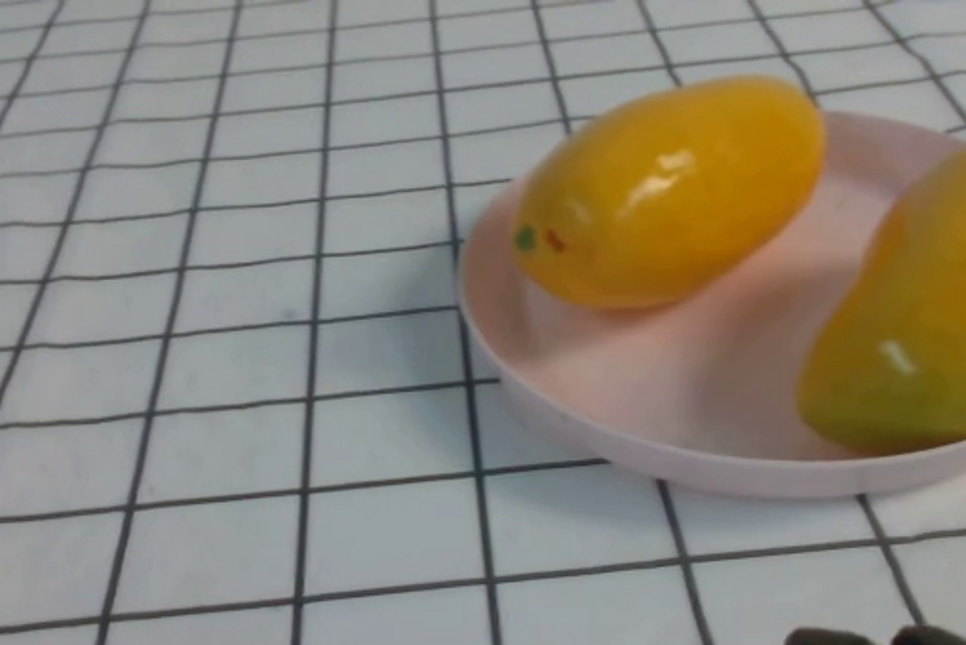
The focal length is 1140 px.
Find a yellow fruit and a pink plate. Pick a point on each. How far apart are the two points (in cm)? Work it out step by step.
Yellow fruit: at (677, 181), depth: about 31.3 cm
Pink plate: at (677, 394), depth: about 32.9 cm
Gap across the image: about 5.7 cm
Depth gap = 32.9 - 31.3 = 1.6 cm
Total distance = sqrt(gap across the image^2 + depth gap^2) = sqrt(5.7^2 + 1.6^2) = 5.9 cm
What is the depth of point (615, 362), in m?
0.342
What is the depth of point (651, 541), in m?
0.291
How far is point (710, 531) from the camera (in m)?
0.291
